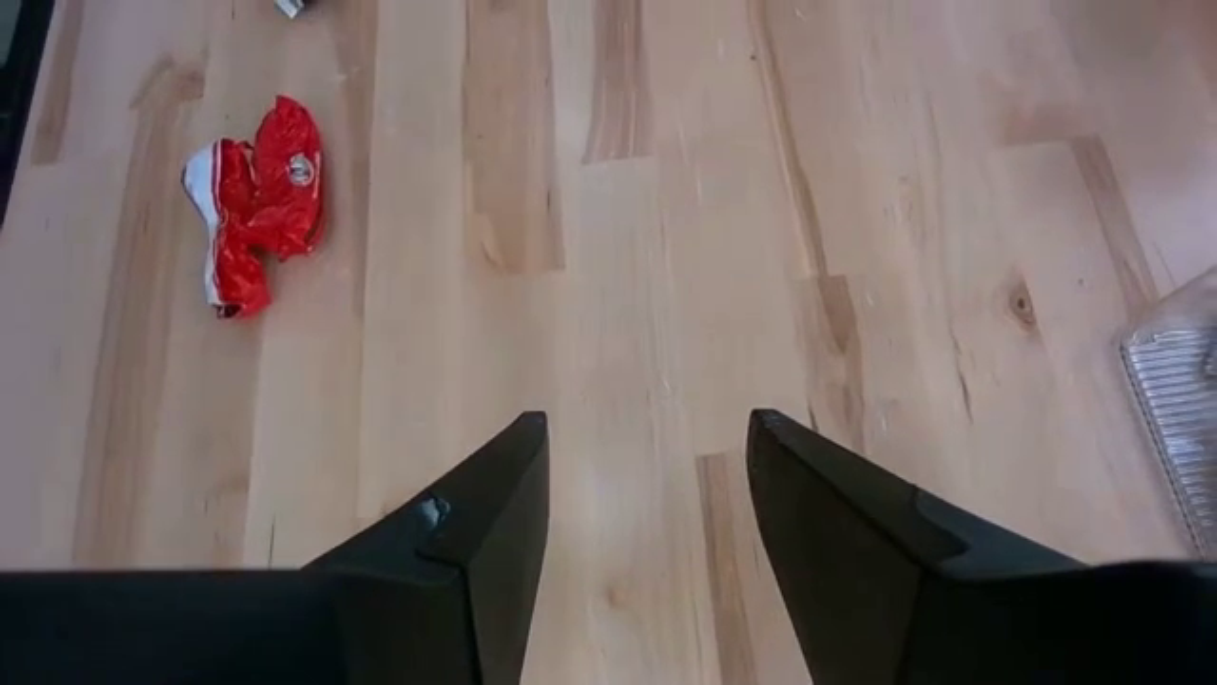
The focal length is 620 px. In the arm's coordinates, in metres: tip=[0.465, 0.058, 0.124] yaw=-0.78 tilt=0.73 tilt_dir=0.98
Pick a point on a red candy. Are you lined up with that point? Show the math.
Red candy: at (251, 183)
Where the gripper would land if lowered vertically: (693, 505)
Offset right in the picture: about -0.180 m
Offset up in the picture: about 0.134 m
Picture right, in the arm's axes = (cos(yaw), sin(yaw)) = (cos(-0.78), sin(-0.78)) = (0.711, -0.703)
Picture up, in the arm's axes = (-sin(yaw), cos(yaw)) = (0.703, 0.711)
Move = offset right * picture right + offset up * picture up = -0.180 * (0.711, -0.703) + 0.134 * (0.703, 0.711) = (-0.034, 0.222) m
Target = tip + move = (0.465, 0.058) + (-0.034, 0.222) = (0.431, 0.280) m
Distance to move = sqrt((-0.034)^2 + 0.222^2) = 0.225 m
Lined up (within 0.02 m)? 0.225 >= 0.02, so no
